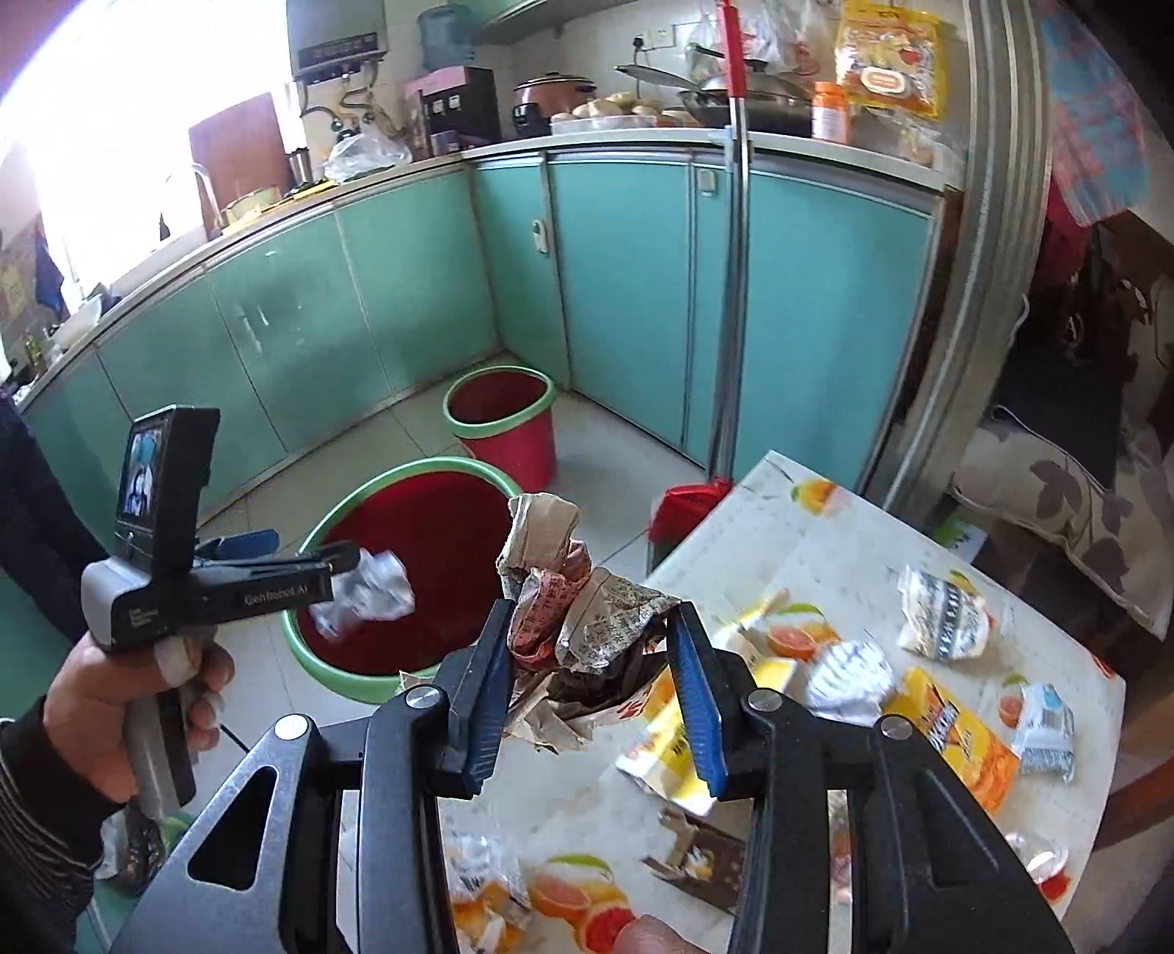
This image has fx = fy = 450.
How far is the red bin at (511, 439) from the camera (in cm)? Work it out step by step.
Physical span ≈ 21.9 cm
Opposite edges: (449, 428), (552, 429)
Span in the image = √((552 − 449)² + (429 − 428)²) = 103 px
Depth = focal length × physical span / span in the image = 450 × 21.9 / 103 = 95.7 cm
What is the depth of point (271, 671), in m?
0.77
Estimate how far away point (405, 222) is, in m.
1.08
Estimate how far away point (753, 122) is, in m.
0.55
